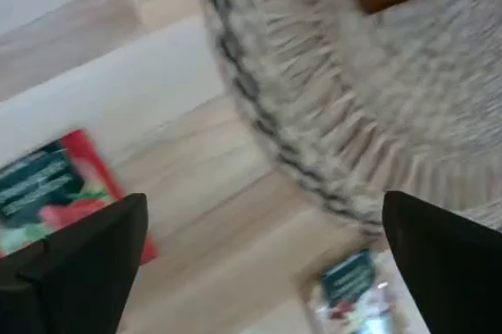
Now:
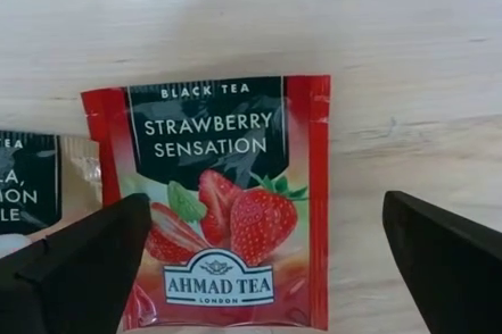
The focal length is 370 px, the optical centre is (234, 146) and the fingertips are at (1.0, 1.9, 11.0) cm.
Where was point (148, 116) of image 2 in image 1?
out of view
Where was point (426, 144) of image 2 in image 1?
[164, 139]
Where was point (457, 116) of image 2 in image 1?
[171, 118]
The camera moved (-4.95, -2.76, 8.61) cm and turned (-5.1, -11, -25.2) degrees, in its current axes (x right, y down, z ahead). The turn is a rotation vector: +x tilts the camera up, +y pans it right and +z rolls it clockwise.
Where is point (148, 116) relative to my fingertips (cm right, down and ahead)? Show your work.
Same point in image 1: out of view, so can't triangulate
Depth ≈ 9.9 cm
Right of the camera = (x − centre x) × depth / focal length = (148 − 234) × 9.9 / 370 = -2.3 cm
Down from the camera = (y − centre y) × depth / focal length = (116 − 146) × 9.9 / 370 = -0.8 cm
From the fingertips = (right, down, depth) − fingertips = (-2.3, -0.8, 9.9) − (1.0, 1.9, 11.0) = (-3.3, -2.7, -1.1) cm
Is that point where the fingertips would close? no
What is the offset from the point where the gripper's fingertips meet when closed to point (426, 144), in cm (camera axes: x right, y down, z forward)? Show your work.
Same point in image 1: (164, 139)
Lens distortion: small
Without the rotation = (164, 139) rotated by (5.1, 11, 25.2) degrees = (250, 94)
Parallax in x = 250 − 426 = -176 px
Pixels from centre = 250 − 234 = 16 px
Depth = (focal length × move right − pixels from centre × move ahead) / parallax = (370 × (-4.95) − 16 × 8.61) / (-176) = (-1831.5 − 137.76) / (-176) = -1969.26 / (-176) = 11.2 cm
Right of the camera = (x − centre x) × depth / focal length = (426 − 234) × 11.2 / 370 = 5.8 cm
Down from the camera = (y − centre y) × depth / focal length = (144 − 146) × 11.2 / 370 = -0.1 cm
From the fingertips = (right, down, depth) − fingertips = (5.8, -0.1, 11.2) − (1.0, 1.9, 11.0) = (4.8, -2.0, 0.2) cm
Is that point where the fingertips would close? maybe
